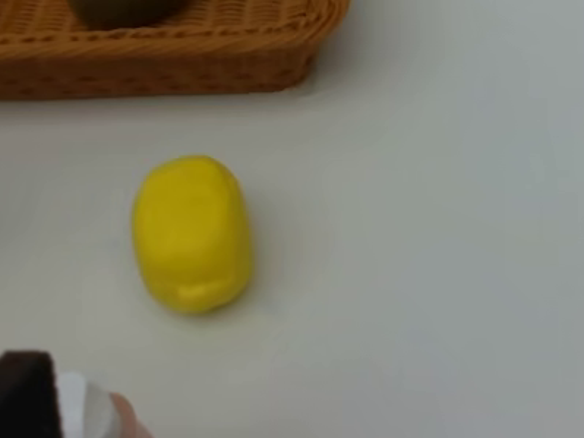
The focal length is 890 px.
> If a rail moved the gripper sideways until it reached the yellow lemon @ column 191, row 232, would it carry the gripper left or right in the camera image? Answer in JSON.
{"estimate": "left"}
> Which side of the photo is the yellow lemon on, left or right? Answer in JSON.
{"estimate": "left"}
